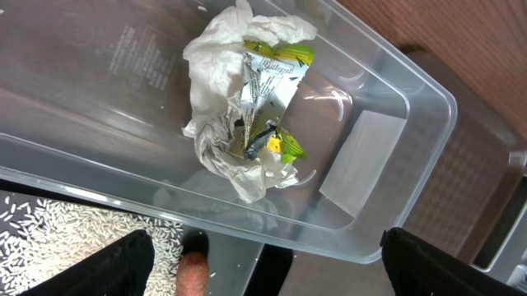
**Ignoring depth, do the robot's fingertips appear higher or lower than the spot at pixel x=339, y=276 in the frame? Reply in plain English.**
The robot's fingertips are higher in the frame.

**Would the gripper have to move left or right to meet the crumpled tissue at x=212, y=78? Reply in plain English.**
Horizontally, the crumpled tissue at x=212, y=78 is offset from the gripper to the left.

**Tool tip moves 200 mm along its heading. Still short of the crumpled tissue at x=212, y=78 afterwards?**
No.

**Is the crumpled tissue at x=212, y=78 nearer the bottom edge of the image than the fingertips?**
No.

